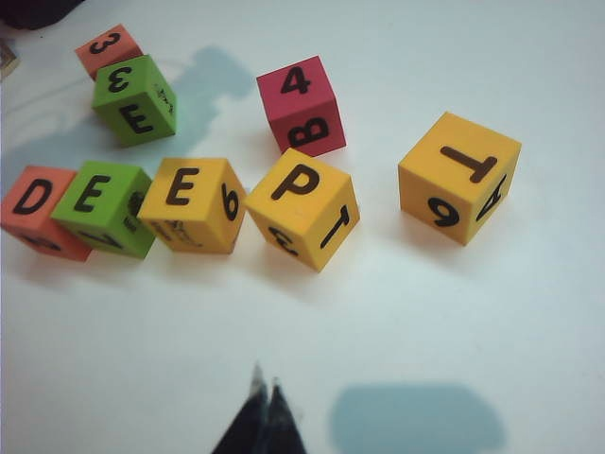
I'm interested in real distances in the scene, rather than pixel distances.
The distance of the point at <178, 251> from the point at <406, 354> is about 7.0 in.
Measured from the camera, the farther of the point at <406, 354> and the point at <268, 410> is the point at <406, 354>.
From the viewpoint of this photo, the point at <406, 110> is 13.7 in away.
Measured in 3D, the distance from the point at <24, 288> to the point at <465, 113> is 14.6 in.
